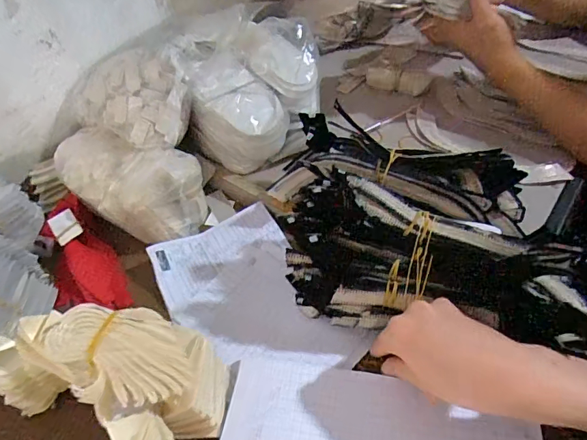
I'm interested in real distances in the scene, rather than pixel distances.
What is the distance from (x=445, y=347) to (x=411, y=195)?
19.4cm

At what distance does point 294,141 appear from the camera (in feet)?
1.84

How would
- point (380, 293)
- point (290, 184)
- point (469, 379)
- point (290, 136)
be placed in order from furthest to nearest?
point (290, 136) > point (290, 184) > point (380, 293) > point (469, 379)

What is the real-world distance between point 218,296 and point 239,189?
0.15 m

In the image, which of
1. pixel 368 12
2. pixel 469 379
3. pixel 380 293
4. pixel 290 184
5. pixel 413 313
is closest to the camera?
pixel 469 379

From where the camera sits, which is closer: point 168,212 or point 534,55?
point 168,212

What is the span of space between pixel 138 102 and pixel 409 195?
32.6 centimetres

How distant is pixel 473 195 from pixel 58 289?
0.45 metres

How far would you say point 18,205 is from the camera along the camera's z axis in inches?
19.33

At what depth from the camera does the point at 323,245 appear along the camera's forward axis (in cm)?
39.2

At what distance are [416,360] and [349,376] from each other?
3.24 inches

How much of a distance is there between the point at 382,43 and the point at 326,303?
0.57m

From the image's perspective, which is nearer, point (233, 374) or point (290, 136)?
point (233, 374)

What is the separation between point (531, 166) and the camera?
1.823 feet

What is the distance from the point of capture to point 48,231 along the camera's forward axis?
0.50 metres

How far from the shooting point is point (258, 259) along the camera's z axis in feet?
1.60

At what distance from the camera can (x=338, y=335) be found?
423mm

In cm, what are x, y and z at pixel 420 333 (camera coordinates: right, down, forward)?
(9.3, 8.3, 32.0)

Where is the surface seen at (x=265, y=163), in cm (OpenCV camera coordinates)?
(-3.5, -7.2, 55.9)

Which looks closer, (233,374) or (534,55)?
(233,374)

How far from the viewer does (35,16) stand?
1.686 feet

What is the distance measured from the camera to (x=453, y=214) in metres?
0.46

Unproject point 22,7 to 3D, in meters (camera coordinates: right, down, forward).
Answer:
(-0.309, -0.242, 0.500)
